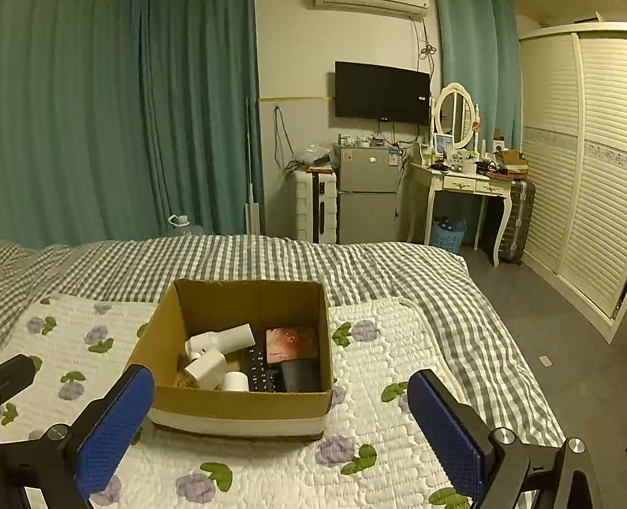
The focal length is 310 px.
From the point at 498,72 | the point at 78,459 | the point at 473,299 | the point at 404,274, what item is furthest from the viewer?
the point at 498,72

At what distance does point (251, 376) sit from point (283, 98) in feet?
7.075

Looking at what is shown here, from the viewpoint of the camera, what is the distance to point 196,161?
2.204 metres

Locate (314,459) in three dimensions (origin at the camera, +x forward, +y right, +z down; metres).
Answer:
(0.285, 0.006, 0.227)

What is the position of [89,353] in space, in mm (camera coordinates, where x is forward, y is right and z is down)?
(379, -362, 155)

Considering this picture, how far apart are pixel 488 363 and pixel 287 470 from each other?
296mm

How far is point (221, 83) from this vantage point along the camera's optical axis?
200.4 cm

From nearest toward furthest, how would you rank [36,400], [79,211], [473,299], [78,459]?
1. [78,459]
2. [36,400]
3. [473,299]
4. [79,211]

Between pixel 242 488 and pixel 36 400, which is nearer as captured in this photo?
pixel 242 488

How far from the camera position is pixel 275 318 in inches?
17.46

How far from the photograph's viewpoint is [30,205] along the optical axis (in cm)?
91.1

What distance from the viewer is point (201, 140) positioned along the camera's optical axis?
7.064ft

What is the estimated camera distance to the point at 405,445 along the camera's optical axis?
27.8cm

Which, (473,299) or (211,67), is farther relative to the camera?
(211,67)

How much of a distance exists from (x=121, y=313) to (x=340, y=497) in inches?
18.20

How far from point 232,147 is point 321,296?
211.5 cm

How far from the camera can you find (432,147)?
6.879 ft

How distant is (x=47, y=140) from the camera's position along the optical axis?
3.144 ft

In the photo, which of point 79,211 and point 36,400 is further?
point 79,211

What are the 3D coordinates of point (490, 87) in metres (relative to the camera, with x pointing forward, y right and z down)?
(1.937, 1.489, -1.397)

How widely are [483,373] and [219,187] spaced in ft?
7.509

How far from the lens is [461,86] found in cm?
191.9

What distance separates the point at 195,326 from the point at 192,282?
84 mm
